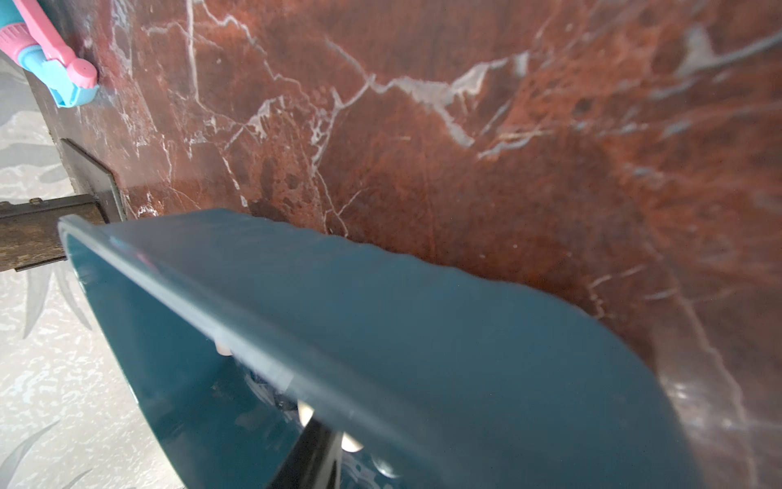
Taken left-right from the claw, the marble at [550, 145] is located 4.1 centimetres right.
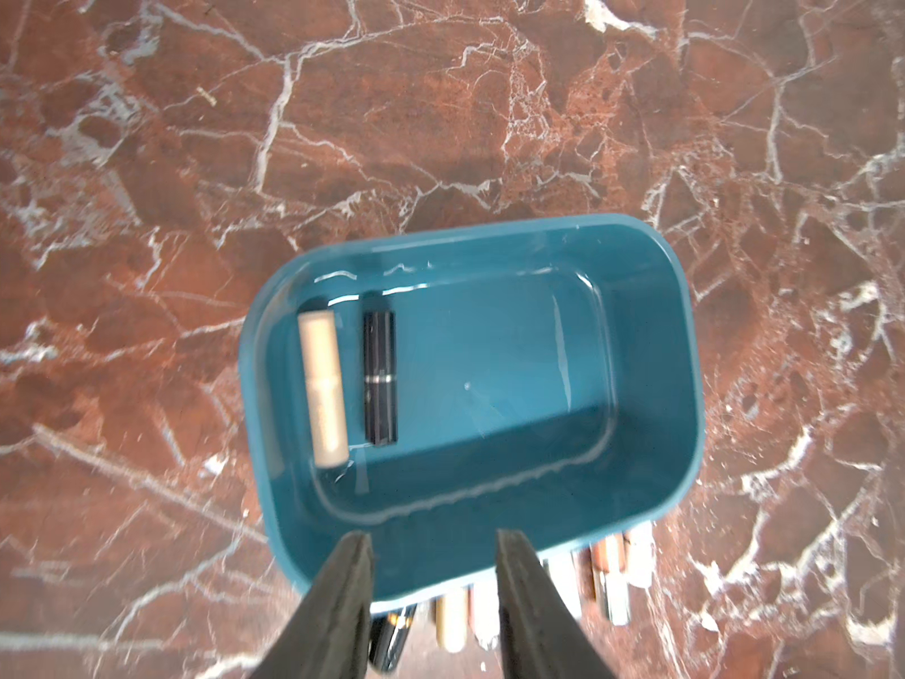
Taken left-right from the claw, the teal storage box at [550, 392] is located 8.5 centimetres right.
